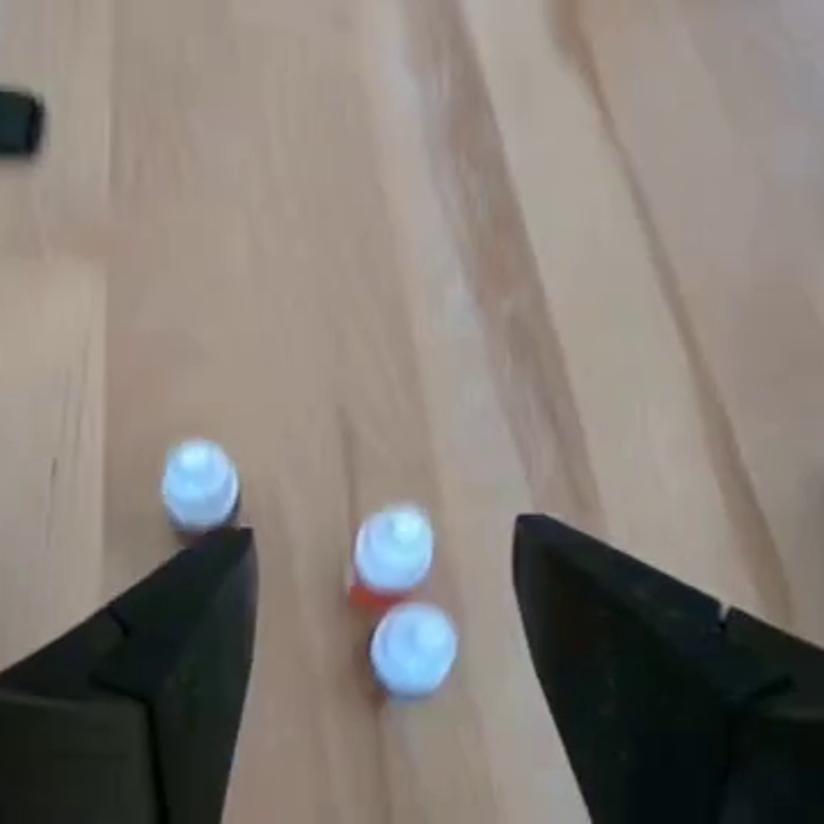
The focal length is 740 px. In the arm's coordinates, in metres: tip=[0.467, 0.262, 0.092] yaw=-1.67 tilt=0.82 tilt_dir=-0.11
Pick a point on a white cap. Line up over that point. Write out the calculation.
White cap: pixel (413, 644)
Spot straight below the gripper: (353, 646)
Gap right in the picture ≈ 0.012 m
Gap up in the picture ≈ -0.005 m
Picture right, in the arm's axes = (cos(yaw), sin(yaw)) = (cos(-1.67), sin(-1.67)) = (-0.099, -0.995)
Picture up, in the arm's axes = (-sin(yaw), cos(yaw)) = (0.995, -0.099)
Move = gap right * picture right + gap up * picture up = 0.012 * (-0.099, -0.995) + (-0.005) * (0.995, -0.099) = (-0.006, -0.011) m
New position = tip + move = (0.467, 0.262) + (-0.006, -0.011) = (0.461, 0.251) m
Distance to move = sqrt((-0.006)^2 + (-0.011)^2) = 0.013 m
Lined up before the move (within 0.02 m)? 0.013 < 0.02, so yes
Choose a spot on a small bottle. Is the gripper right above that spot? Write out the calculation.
Small bottle: pixel (397, 536)
Spot straight below the gripper: (353, 646)
Gap right in the picture ≈ 0.007 m
Gap up in the picture ≈ 0.016 m
Picture right, in the arm's axes = (cos(yaw), sin(yaw)) = (cos(-1.67), sin(-1.67)) = (-0.099, -0.995)
Picture up, in the arm's axes = (-sin(yaw), cos(yaw)) = (0.995, -0.099)
Move = gap right * picture right + gap up * picture up = 0.007 * (-0.099, -0.995) + 0.016 * (0.995, -0.099) = (0.015, -0.009) m
New position = tip + move = (0.467, 0.262) + (0.015, -0.009) = (0.482, 0.253) m
Distance to move = sqrt(0.015^2 + (-0.009)^2) = 0.017 m
Lined up (within 0.02 m)? 0.017 < 0.02, so yes
